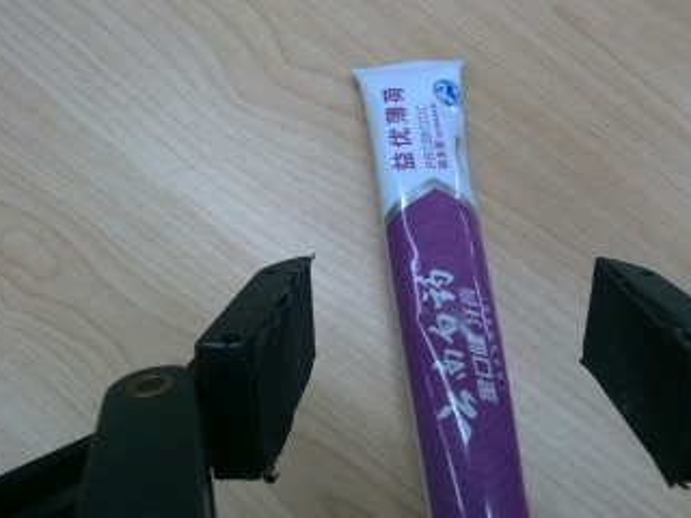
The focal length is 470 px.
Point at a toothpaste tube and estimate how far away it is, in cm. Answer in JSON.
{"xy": [411, 91], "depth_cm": 18.1}
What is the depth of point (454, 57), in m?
0.207
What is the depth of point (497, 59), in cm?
20.9
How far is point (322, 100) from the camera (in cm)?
19.3
